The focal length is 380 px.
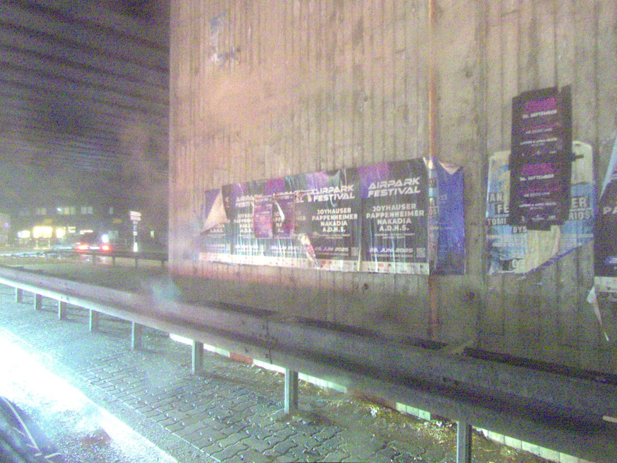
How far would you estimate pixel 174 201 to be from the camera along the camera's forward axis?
198 inches

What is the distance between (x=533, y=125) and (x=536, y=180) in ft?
1.05

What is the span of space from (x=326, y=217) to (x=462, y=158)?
1227mm

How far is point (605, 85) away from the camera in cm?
205

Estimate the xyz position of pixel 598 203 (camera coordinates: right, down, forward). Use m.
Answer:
(1.62, -0.15, 2.08)

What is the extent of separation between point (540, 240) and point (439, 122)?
104cm

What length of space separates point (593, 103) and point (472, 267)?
1155mm

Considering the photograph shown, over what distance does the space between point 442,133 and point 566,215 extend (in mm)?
967

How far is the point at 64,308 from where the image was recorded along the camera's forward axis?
298 inches

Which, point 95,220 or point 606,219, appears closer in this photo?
point 606,219

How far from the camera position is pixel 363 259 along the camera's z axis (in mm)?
3102

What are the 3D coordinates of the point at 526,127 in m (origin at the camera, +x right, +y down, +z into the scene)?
(1.33, -0.62, 2.28)

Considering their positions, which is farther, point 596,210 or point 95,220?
point 95,220

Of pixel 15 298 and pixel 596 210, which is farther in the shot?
pixel 15 298

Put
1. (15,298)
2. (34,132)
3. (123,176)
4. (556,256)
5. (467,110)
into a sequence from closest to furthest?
(556,256) → (467,110) → (15,298) → (34,132) → (123,176)

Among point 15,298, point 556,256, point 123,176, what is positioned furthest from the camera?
point 123,176

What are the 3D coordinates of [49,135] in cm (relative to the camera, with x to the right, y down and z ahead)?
(-916, -329, 1404)

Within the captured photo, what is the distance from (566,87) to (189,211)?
4.00 meters

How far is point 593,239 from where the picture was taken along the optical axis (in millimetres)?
2075

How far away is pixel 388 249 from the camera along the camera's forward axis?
2943 millimetres

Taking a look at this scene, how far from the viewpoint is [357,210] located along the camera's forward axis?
3.15 meters

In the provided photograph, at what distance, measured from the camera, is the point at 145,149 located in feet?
53.0

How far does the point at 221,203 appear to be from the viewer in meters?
4.33
